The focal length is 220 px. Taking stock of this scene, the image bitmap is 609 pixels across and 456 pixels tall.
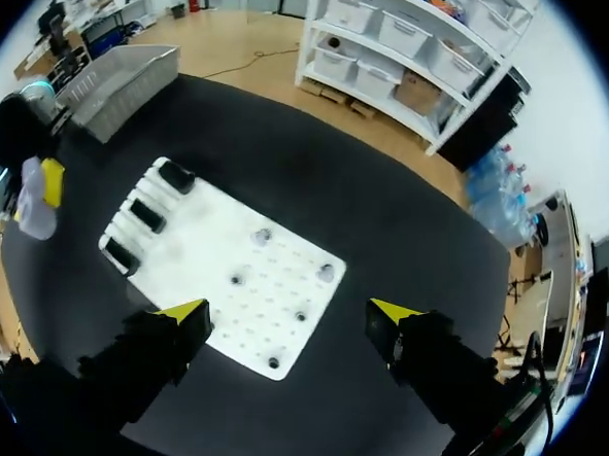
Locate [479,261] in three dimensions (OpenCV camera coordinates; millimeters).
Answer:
(316, 61, 295)

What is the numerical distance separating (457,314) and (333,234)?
23.9 cm

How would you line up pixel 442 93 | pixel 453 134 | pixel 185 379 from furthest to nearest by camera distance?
1. pixel 453 134
2. pixel 442 93
3. pixel 185 379

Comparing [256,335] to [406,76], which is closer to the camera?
[256,335]

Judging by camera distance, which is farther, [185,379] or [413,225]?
[413,225]

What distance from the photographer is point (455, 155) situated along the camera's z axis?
1.348m

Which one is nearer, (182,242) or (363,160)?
(182,242)

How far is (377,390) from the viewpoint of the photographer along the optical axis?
209 mm

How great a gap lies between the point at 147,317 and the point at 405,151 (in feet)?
5.355

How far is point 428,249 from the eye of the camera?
0.282 meters

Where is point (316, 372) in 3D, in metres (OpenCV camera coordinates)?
(0.016, 0.165, 0.210)

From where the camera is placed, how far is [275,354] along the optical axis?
20.6cm

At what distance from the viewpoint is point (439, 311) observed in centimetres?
25.6

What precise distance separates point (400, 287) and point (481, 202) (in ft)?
4.942

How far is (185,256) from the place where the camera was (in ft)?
0.728

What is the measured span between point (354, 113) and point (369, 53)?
1.629ft

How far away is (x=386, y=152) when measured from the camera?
4.377 ft

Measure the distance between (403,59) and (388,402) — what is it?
1460 mm

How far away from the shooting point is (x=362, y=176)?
0.990ft

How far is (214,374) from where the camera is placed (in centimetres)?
19.1

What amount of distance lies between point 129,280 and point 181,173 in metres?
0.153

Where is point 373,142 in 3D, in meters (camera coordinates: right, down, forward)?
(0.470, -0.577, 1.346)

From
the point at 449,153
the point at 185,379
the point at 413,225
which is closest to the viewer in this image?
the point at 185,379
